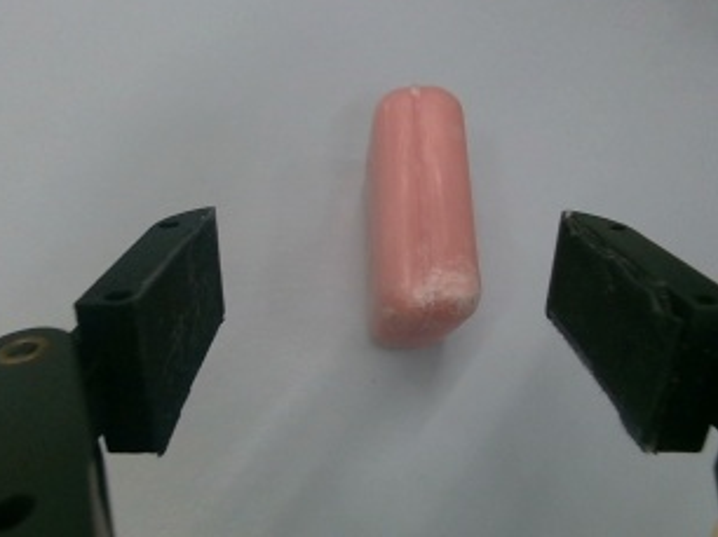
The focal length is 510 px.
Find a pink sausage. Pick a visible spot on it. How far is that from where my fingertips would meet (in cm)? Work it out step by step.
Where the fingertips would meet: pixel (377, 233), depth ~ 10.8 cm
Pink sausage: pixel (421, 221), depth ~ 14.9 cm
Ahead = object depth - fingertip depth = 14.9 - 10.8 = 4.1 cm
Right of the fingertips ~ 1.5 cm
Down from the fingertips ~ -0.5 cm
Straight-line distance = sqrt(ahead**2 + right**2 + down**2) = sqrt(4.1**2 + 1.5**2 + (-0.5)**2) = 4.4 cm
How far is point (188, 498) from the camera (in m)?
0.168
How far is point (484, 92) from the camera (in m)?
0.230
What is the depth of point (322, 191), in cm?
21.0
